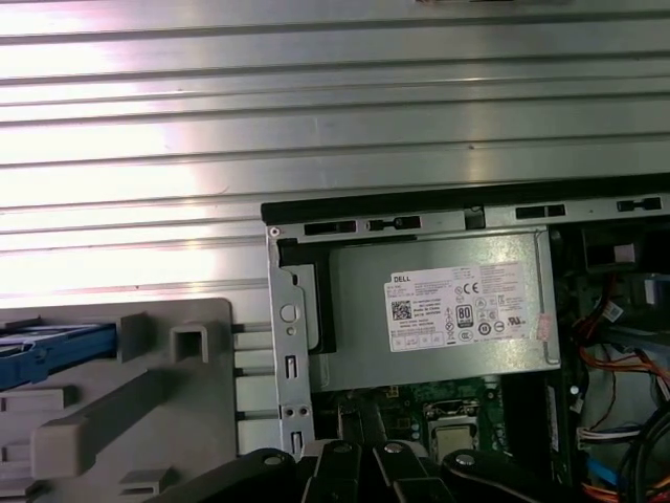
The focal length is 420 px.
Prompt: Does the gap between the lens and the spot at [152, 139] exceed 20 cm?
Response: yep

Prompt: Along the viewing direction, how far away is the spot at [102, 291]?
Response: 37.7 cm

Prompt: Please tell me whether the spot at [318, 355] or the spot at [572, 284] is farther from the camera.
Response: the spot at [572, 284]

Prompt: What's the camera's distance to the disk at [52, 349]?
Response: 25.5 cm

